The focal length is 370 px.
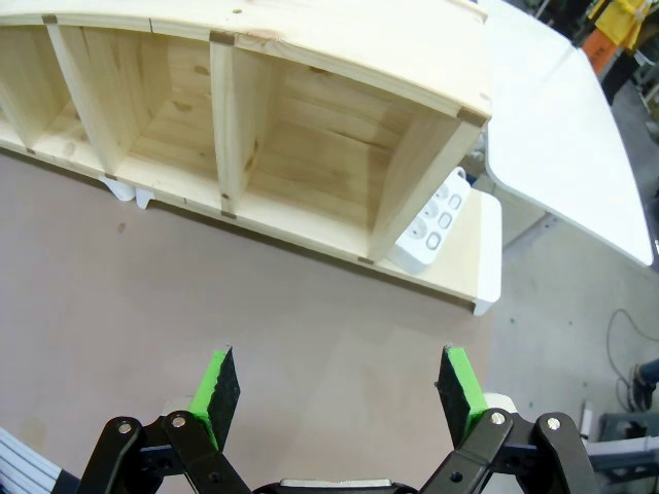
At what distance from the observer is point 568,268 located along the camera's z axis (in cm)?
182.7

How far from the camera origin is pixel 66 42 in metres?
0.248

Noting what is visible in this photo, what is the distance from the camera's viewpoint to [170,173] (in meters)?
0.464

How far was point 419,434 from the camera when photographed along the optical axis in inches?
18.01

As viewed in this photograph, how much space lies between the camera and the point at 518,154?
0.769 metres

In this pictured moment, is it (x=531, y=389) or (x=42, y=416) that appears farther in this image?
(x=531, y=389)

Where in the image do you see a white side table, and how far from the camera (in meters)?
(556, 133), 0.863 meters

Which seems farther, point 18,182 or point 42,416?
point 18,182

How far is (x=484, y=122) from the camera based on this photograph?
248mm

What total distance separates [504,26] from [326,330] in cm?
129.7

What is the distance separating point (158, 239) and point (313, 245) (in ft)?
0.734

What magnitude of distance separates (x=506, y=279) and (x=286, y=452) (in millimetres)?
1569

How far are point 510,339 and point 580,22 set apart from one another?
3.629 metres

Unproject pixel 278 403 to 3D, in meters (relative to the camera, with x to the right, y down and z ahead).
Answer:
(-0.070, 0.187, 0.440)

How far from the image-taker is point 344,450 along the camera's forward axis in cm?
43.1

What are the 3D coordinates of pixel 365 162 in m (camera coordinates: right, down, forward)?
(0.045, -0.137, 0.536)

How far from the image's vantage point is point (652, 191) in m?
2.476

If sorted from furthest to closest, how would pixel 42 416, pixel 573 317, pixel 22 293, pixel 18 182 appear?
pixel 573 317 > pixel 18 182 > pixel 22 293 > pixel 42 416
